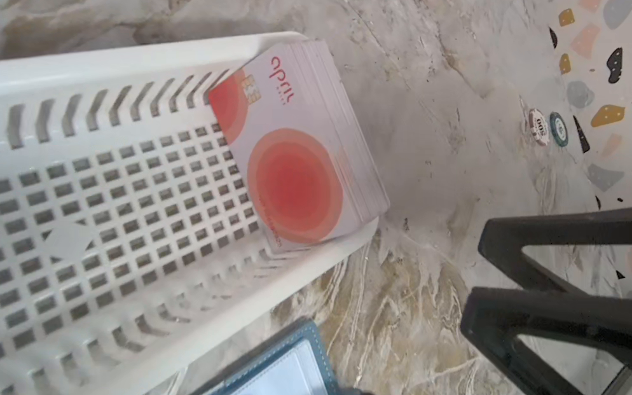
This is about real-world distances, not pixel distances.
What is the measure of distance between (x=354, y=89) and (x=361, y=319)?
14.3 cm

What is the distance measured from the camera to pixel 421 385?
0.928ft

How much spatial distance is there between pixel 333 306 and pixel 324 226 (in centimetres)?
6.8

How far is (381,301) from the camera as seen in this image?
0.902 ft

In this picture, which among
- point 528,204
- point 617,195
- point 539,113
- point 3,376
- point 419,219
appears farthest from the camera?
point 617,195

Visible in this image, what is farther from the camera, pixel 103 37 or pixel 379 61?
pixel 379 61

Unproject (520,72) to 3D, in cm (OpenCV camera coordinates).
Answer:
(23.0, -13.3, 48.2)

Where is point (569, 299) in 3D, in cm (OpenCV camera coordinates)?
(6.9, 2.6, 12.0)

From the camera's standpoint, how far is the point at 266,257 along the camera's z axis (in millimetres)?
224

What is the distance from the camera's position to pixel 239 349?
0.683 feet

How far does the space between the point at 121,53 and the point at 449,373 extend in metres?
0.28

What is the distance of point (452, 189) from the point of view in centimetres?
34.9

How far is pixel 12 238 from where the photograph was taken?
15.5 centimetres

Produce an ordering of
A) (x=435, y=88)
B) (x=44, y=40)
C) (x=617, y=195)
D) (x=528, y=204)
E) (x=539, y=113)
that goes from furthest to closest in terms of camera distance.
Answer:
(x=617, y=195) → (x=539, y=113) → (x=528, y=204) → (x=435, y=88) → (x=44, y=40)

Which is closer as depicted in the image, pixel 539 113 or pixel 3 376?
pixel 3 376

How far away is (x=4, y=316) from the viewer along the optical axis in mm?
151

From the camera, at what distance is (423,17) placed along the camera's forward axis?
1.224ft

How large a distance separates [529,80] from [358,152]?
38.5 cm

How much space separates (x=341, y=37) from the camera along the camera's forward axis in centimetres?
29.7

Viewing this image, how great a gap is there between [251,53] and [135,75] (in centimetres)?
5.5

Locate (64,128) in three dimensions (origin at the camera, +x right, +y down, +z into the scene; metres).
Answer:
(-0.103, -0.027, 0.172)

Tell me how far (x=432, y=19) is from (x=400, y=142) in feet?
0.45

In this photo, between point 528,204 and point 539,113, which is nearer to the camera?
point 528,204
